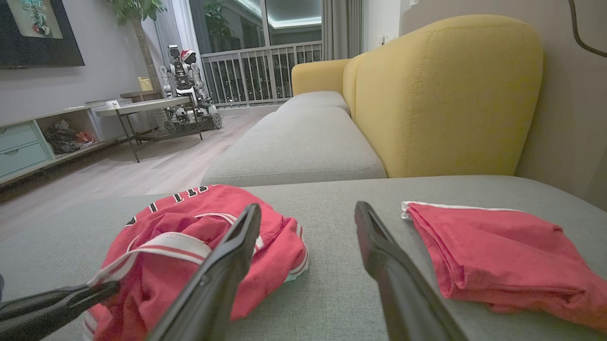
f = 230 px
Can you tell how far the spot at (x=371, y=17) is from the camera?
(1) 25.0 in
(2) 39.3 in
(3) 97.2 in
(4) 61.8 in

3

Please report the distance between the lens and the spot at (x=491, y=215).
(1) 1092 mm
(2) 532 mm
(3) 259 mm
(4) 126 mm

3

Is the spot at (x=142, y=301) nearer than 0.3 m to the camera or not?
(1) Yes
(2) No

1

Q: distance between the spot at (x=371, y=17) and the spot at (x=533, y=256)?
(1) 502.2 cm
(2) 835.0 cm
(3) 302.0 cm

3

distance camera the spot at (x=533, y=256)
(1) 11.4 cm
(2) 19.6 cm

2

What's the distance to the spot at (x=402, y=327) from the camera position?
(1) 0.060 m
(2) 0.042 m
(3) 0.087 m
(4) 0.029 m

1

